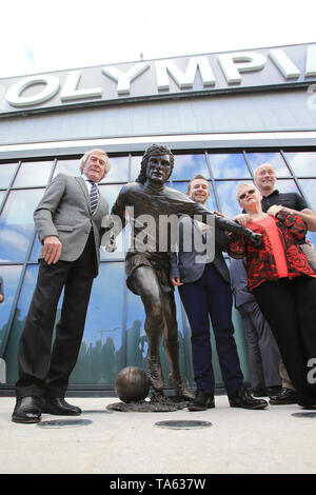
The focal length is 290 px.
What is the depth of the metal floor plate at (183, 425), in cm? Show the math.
Endpoints: (154, 424), (212, 424)
Real span ~ 33.8 cm
Span in the image = 212 - 154 = 58 px
Depth = focal length * real span / span in the image = 290 * 33.8 / 58 = 169.0 cm
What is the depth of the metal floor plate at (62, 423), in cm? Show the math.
Endpoints: (38, 424), (92, 422)
Real span ~ 33.3 cm
Span in the image = sqrt((92 - 38)**2 + (424 - 422)**2) = 54 px
Depth = focal length * real span / span in the image = 290 * 33.3 / 54 = 178.8 cm
